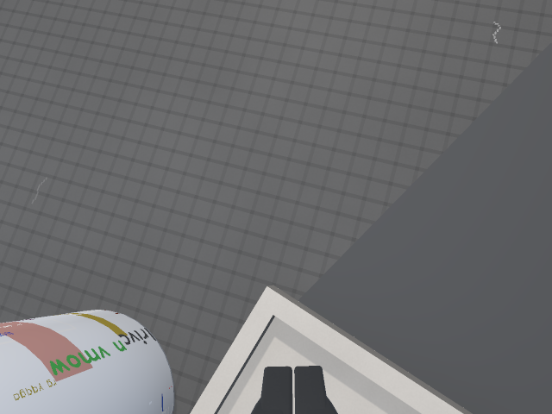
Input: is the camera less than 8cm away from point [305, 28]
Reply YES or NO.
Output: NO
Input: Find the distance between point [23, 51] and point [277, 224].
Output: ~17.4cm
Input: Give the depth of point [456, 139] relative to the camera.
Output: It's about 15.1cm away.
